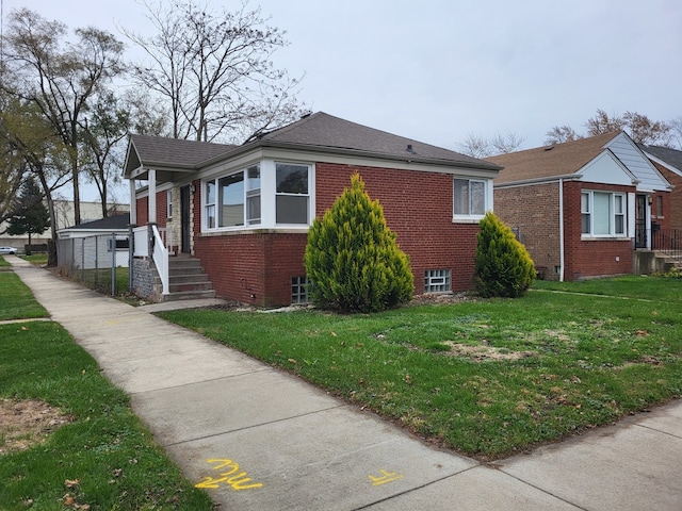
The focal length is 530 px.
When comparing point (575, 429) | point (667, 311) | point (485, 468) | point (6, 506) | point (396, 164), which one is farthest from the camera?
point (396, 164)

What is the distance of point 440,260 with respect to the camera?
14.1 metres

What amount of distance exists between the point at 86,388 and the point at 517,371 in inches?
183

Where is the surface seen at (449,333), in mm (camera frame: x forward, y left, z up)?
(7941, -1629, -1179)

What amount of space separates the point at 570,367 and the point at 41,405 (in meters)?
5.59

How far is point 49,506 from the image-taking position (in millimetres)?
3117

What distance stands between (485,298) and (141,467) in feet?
34.1

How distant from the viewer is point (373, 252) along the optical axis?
34.0ft

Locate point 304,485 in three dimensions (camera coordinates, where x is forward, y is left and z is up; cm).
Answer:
(349, 24, -153)

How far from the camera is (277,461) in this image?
3.88m

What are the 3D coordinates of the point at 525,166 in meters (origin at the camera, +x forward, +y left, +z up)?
(20.91, -7.33, 3.53)

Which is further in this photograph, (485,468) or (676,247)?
(676,247)

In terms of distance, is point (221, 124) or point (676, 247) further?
point (221, 124)

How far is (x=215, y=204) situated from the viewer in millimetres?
13844

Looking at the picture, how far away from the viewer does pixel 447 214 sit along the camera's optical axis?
46.6ft

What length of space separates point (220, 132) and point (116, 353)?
2704 centimetres

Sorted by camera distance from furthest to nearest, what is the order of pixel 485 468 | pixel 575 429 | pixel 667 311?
pixel 667 311, pixel 575 429, pixel 485 468

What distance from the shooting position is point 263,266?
37.3 ft

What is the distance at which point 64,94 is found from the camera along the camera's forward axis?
107ft

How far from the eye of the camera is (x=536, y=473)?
3.63 m

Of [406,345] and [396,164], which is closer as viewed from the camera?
[406,345]

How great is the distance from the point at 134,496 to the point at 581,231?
17.8 metres

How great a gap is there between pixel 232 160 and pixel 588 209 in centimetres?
1286
